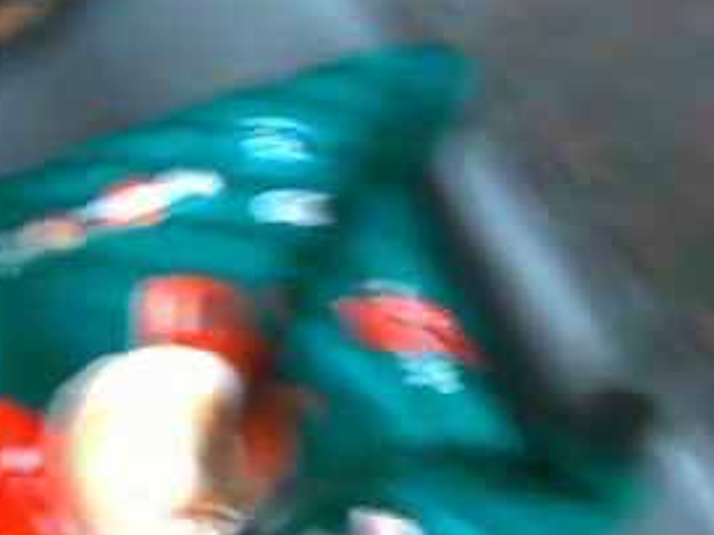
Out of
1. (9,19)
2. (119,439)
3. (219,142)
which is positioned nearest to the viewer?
(119,439)

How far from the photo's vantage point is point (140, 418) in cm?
22.5

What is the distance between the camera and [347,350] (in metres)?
0.26

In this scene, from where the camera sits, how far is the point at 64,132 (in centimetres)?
33.9

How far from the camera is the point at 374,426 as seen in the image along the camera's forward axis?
0.834 ft

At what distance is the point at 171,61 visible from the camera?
1.122 feet

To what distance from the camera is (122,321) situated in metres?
0.24

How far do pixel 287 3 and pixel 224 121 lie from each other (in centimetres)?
10.3

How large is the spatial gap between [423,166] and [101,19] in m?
0.14

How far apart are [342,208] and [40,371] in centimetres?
10.0

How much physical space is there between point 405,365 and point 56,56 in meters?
0.19

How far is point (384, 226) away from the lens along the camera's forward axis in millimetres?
275

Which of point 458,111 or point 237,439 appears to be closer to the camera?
point 237,439

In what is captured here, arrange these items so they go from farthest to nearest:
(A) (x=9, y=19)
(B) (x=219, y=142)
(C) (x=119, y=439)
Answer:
(A) (x=9, y=19)
(B) (x=219, y=142)
(C) (x=119, y=439)

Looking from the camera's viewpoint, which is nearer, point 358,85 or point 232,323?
point 232,323

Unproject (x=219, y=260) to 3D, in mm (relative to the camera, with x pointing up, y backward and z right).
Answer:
(2, -247, -39)

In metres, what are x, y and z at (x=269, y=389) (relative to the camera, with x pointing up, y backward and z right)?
(-0.035, -0.244, -0.024)

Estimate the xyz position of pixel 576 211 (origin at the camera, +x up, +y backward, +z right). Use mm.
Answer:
(21, -315, 82)

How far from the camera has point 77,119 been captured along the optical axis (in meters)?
0.34

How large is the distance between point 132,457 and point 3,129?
0.560 ft

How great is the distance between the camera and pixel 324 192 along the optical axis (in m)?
0.26
